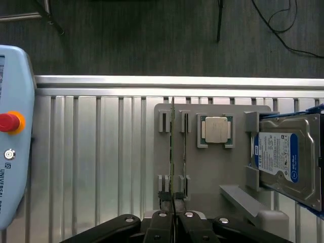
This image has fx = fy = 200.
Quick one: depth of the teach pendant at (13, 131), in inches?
12.2 in
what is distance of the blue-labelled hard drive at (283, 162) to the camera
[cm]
25.6 cm
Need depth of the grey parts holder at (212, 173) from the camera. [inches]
13.6 in
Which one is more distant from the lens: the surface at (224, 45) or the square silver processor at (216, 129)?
the surface at (224, 45)
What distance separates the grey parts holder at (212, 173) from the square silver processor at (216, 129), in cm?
7.6 cm
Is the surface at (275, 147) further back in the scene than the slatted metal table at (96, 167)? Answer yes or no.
no
